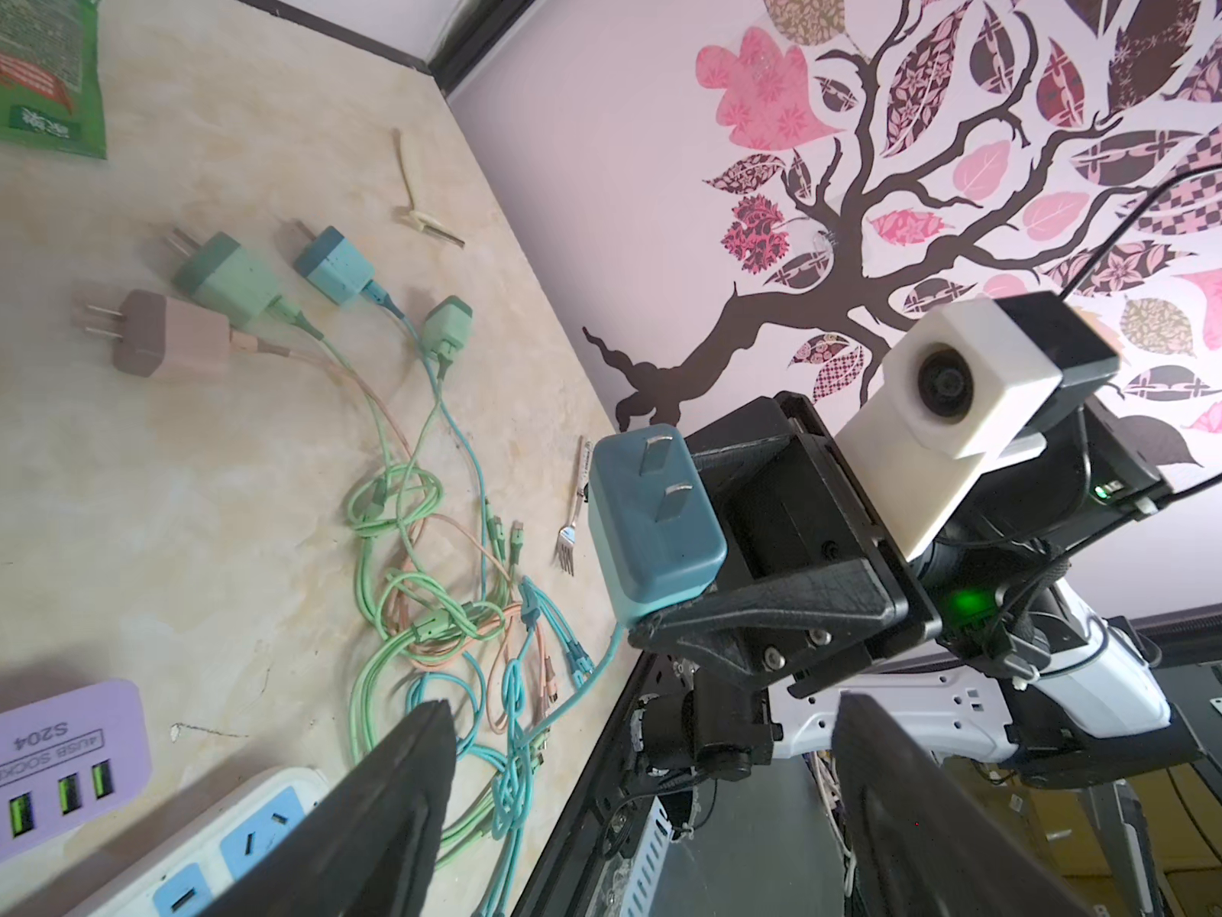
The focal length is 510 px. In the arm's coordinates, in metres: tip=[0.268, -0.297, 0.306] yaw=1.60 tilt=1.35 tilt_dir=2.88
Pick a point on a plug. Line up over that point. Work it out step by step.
Plug: at (654, 532)
Going straight down, the gripper lands at: (106, 859)
Offset right in the picture ~ 0.007 m
Offset up in the picture ~ 0.044 m
Picture right, in the arm's axes = (cos(yaw), sin(yaw)) = (cos(1.60), sin(1.60)) = (-0.029, 1.000)
Picture up, in the arm's axes = (-sin(yaw), cos(yaw)) = (-1.000, -0.029)
Move = offset right * picture right + offset up * picture up = 0.007 * (-0.029, 1.000) + 0.044 * (-1.000, -0.029) = (-0.044, 0.006) m
New position = tip + move = (0.268, -0.297) + (-0.044, 0.006) = (0.224, -0.291) m
Length of the move = sqrt((-0.044)**2 + 0.006**2) = 0.044 m
Already lined up (within 0.02 m)? 0.044 >= 0.02, so no
